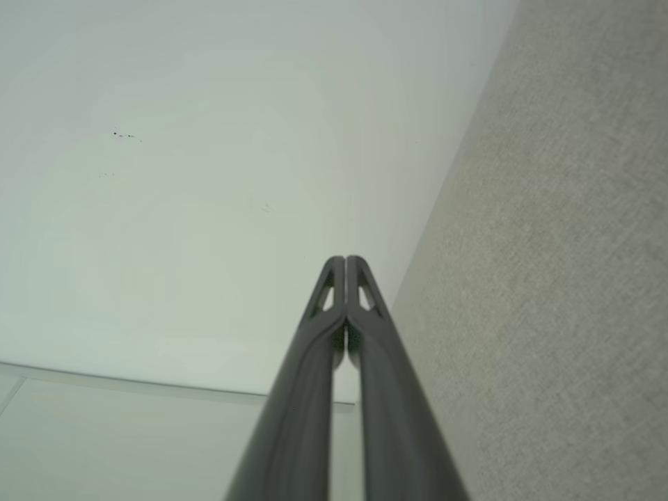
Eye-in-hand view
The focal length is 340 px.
Estimate the camera's range to the spot at pixel [214, 82]. It's about 51.2 cm away.
how far between the spot at pixel [202, 62] and the spot at pixel [273, 42] It comes to 10.8 cm.
Could you work out the distance between the spot at pixel [219, 74] and the spot at pixel [214, 82]? Roughly 1.3 cm in a straight line.
How much distance separates the camera from the spot at pixel [202, 62]? About 50.2 cm.
From where this photo was taken, how far away is the spot at pixel [219, 74]? It's roughly 50.9 cm from the lens.
How far apart are the spot at pixel [266, 52] and the spot at pixel [233, 61] in real space, point to point? Roughly 5.0 cm.
Checking: how far is the spot at pixel [233, 61] from my camera right now? The depth is 50.1 cm.
